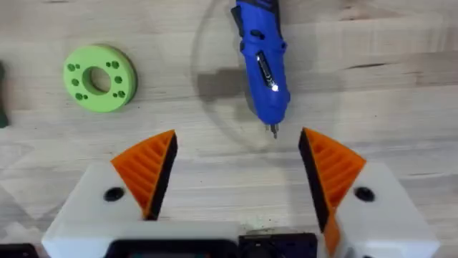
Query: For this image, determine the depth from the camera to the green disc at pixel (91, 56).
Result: 33.1 centimeters
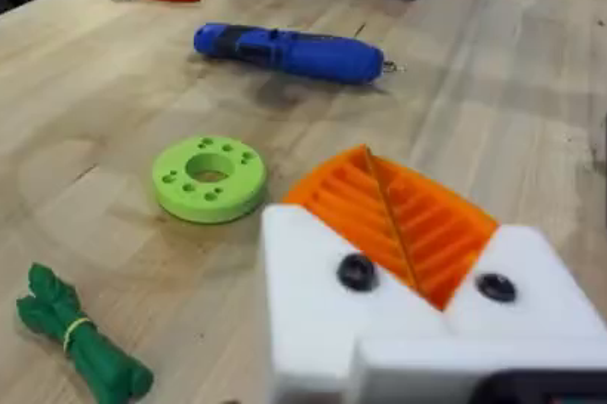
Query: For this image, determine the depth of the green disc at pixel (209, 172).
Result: 44.3 centimeters
